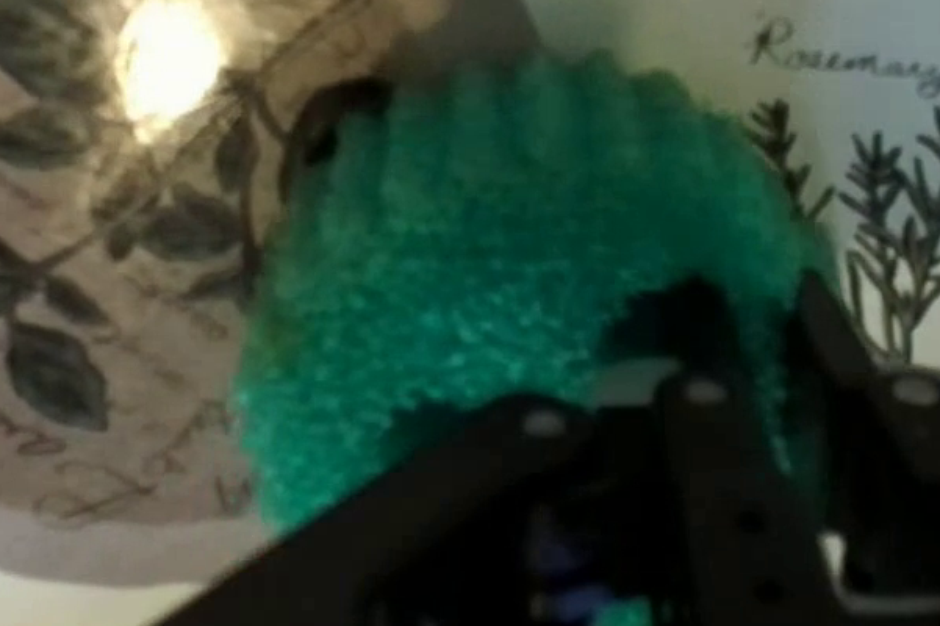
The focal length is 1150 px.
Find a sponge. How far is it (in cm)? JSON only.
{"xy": [543, 191], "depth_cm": 14.9}
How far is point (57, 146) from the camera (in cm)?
17.8
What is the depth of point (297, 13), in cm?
17.2
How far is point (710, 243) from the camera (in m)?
0.152
